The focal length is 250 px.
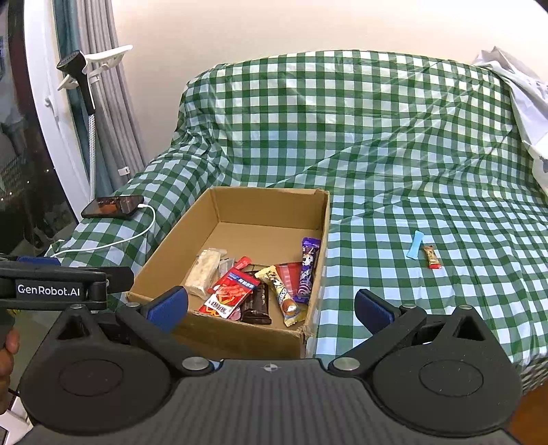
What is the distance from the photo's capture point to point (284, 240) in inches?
22.70

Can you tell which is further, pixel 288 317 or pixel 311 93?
pixel 311 93

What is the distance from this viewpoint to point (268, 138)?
2.642ft

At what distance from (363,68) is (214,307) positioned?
78.9 cm

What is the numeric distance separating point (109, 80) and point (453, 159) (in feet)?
4.53

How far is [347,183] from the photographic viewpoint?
0.74 meters

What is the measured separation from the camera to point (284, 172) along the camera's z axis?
2.677ft

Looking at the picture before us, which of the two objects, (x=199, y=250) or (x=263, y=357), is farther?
(x=199, y=250)

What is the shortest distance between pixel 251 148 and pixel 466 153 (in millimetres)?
745

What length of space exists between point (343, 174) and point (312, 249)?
0.38 meters

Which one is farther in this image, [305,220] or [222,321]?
[305,220]

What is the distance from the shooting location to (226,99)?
30.72 inches

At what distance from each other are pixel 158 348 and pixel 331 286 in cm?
45.6

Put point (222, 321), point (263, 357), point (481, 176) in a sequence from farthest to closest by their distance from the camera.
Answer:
point (481, 176) > point (263, 357) > point (222, 321)

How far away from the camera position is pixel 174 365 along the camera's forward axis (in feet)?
0.18

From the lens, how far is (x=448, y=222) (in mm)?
579

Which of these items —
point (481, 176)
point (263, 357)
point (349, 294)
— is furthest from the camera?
point (481, 176)

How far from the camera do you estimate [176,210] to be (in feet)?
2.02

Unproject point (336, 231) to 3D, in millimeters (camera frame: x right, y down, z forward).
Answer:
(163, 5, 624)

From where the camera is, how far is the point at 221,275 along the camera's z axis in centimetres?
49.1

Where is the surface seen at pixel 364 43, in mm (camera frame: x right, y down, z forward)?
(341, -676, 705)

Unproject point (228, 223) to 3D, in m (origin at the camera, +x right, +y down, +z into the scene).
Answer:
(-0.109, -0.015, 0.649)

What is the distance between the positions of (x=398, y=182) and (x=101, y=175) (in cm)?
109.9
